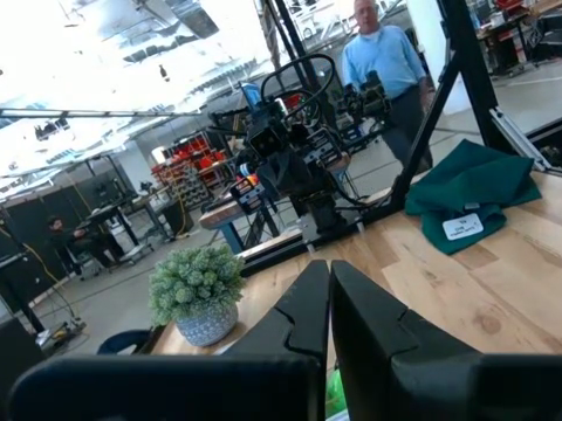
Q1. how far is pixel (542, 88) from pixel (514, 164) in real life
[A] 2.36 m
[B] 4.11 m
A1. B

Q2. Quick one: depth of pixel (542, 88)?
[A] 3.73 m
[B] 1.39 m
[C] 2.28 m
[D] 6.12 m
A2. A

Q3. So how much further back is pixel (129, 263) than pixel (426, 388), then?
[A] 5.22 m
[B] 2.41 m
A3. A

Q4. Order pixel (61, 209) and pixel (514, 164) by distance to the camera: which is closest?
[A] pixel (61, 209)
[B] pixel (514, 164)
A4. B

